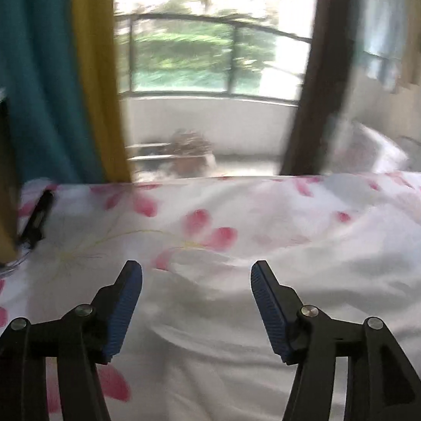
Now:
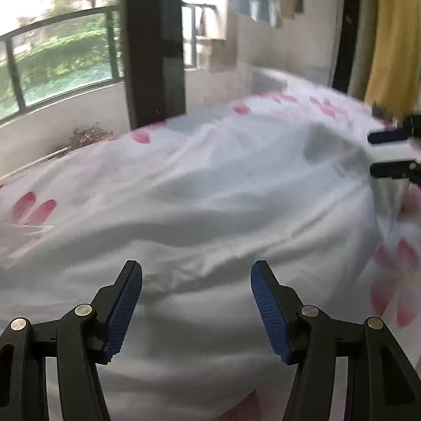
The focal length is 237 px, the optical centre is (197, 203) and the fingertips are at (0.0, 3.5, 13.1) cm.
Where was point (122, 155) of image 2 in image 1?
[290, 202]
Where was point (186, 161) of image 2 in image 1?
[362, 238]
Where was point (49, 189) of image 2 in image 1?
[224, 215]
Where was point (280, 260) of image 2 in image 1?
[409, 335]
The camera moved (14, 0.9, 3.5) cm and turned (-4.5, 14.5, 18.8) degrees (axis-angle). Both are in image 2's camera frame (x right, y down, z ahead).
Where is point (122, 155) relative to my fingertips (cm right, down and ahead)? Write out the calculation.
Same point in image 1: (290, 202)
Lens distortion: too large to triangulate
Depth by eye ≈ 30.2 cm
Right of the camera ≈ -10.1 cm
Down from the camera ≈ -6.6 cm
From the fingertips = (right, down, depth) - fingertips = (-10.1, -6.6, 30.2) - (0.0, 3.5, 13.1) = (-10.1, -10.1, 17.1) cm
Between the fingers? no
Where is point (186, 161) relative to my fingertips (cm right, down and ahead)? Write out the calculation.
Same point in image 1: (362, 238)
Lens distortion: too large to triangulate
Depth by eye ≈ 22.1 cm
Right of the camera = (x - centre x) × depth / focal length = (186 - 197) × 22.1 / 237 = -1.0 cm
Down from the camera = (y - centre y) × depth / focal length = (161 - 203) × 22.1 / 237 = -3.9 cm
From the fingertips = (right, down, depth) - fingertips = (-1.0, -3.9, 22.1) - (0.0, 3.5, 13.1) = (-1.0, -7.4, 9.0) cm
Between the fingers? no
